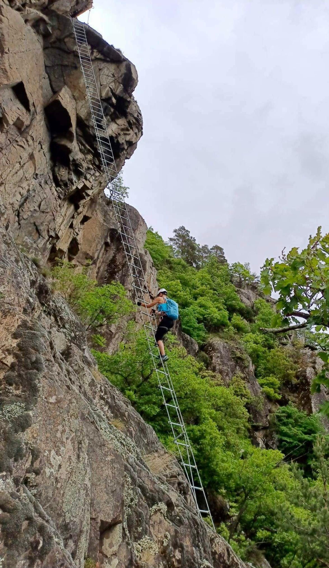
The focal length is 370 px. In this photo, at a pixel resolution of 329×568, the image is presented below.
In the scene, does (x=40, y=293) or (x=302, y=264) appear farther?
(x=40, y=293)

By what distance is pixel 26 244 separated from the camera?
15.2 meters

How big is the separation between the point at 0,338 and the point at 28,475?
1.49 metres

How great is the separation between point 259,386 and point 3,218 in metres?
28.8

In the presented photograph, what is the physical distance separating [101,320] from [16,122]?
8879mm

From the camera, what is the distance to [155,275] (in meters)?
28.4

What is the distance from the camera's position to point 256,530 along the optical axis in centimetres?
1562

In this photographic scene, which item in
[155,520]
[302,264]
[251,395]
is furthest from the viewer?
[251,395]

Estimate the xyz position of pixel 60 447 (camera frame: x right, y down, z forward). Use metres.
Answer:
(-1.13, 1.78, 4.02)

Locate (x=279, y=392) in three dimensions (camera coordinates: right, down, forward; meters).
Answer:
(10.46, 9.86, 33.50)

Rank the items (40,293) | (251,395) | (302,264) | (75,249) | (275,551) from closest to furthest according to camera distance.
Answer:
(302,264) < (40,293) < (275,551) < (75,249) < (251,395)

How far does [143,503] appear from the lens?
222 inches

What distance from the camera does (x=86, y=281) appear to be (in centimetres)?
1595

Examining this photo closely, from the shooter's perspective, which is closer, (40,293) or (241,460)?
(40,293)

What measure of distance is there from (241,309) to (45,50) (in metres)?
34.4

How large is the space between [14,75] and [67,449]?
15.0 meters

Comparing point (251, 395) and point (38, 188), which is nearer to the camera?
point (38, 188)

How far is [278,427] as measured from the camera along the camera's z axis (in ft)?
92.3

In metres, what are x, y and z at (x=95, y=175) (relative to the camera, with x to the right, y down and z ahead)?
(-3.66, -5.76, 19.66)

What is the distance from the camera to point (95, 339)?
1758 cm

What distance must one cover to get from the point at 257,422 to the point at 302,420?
11.8 feet

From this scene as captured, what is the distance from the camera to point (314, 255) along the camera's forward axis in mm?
4410

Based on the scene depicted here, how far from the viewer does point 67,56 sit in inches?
725
